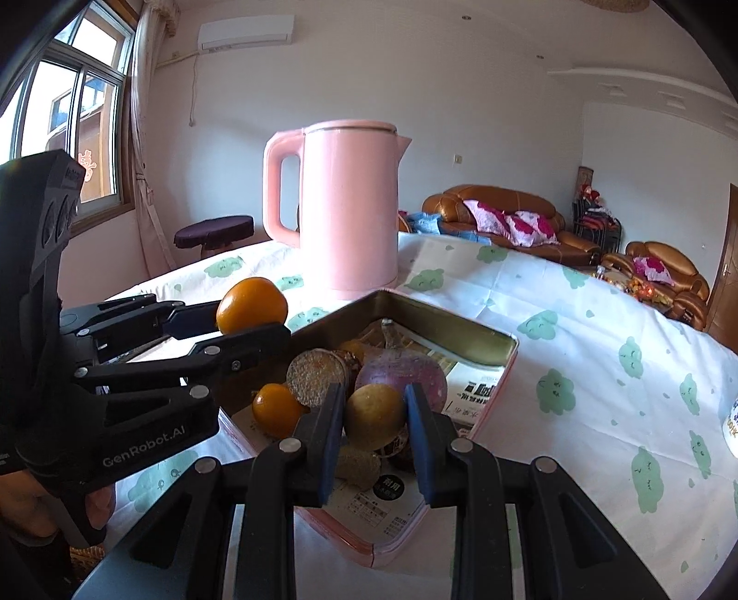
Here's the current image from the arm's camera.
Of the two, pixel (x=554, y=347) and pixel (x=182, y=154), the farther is pixel (x=182, y=154).
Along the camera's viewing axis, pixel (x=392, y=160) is 0.312 m out.
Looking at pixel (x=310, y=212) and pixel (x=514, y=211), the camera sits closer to pixel (x=310, y=212).
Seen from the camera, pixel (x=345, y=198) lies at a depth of 0.312 m.
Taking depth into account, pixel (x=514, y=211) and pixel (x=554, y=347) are 2.924 m apart.
